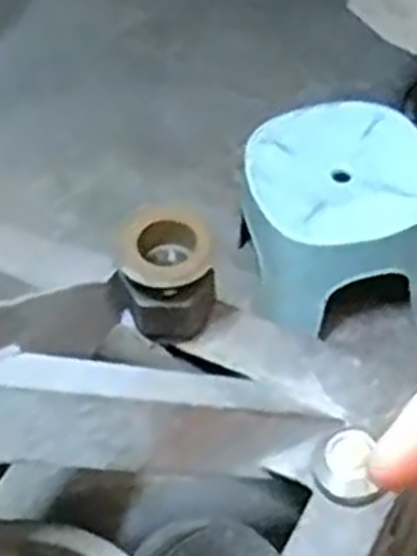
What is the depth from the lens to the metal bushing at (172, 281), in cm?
80.8
